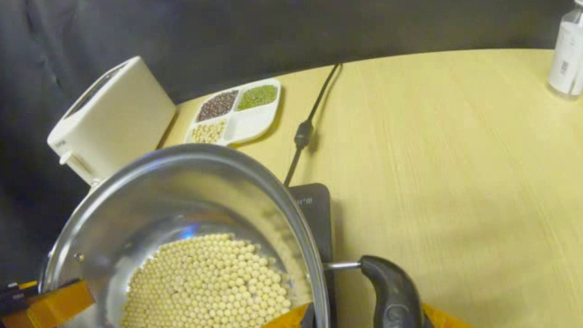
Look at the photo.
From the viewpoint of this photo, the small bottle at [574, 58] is 0.23 m away.
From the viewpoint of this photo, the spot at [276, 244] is 0.20 m away.
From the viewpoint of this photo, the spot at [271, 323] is 0.12 m away.
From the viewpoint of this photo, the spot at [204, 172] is 0.21 m away.
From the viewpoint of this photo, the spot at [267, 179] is 0.17 m away.
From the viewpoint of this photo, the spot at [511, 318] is 0.15 m away.
